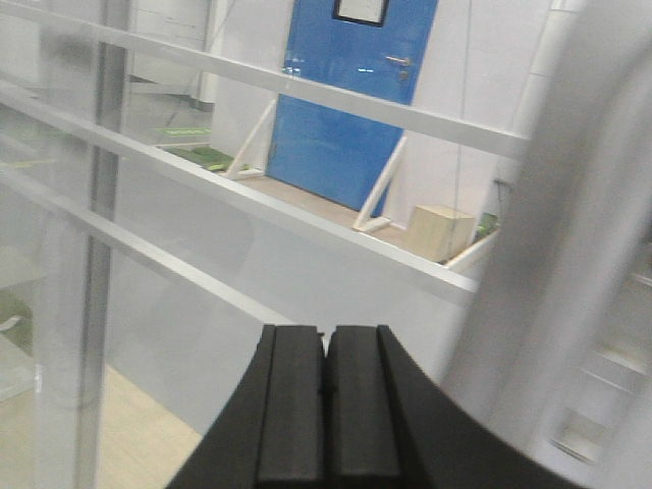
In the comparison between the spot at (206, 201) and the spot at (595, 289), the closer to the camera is the spot at (595, 289).
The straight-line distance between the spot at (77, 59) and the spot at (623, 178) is 0.35 metres.
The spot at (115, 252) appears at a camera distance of 0.38 metres.
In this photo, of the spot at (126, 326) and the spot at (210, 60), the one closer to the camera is the spot at (210, 60).
